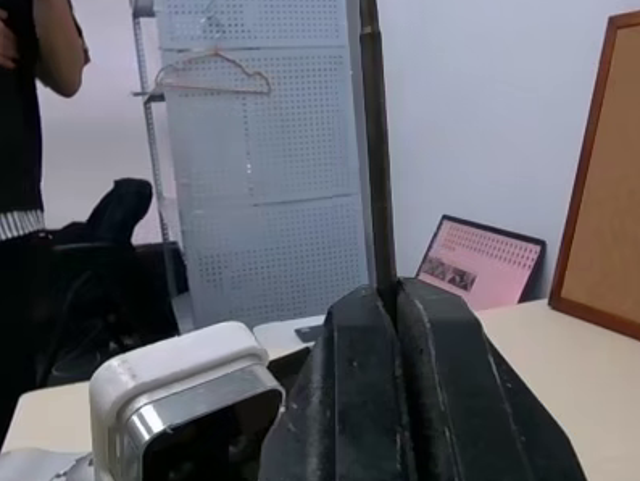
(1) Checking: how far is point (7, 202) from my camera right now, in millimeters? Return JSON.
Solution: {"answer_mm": 1046}
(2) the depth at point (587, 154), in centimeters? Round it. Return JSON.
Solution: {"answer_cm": 92}
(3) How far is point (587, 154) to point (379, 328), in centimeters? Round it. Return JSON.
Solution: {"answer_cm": 94}
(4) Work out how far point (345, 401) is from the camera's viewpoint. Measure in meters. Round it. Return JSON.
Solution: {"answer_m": 0.07}
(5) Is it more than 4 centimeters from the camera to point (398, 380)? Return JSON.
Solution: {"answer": true}
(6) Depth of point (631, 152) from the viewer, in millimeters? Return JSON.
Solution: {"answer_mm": 844}
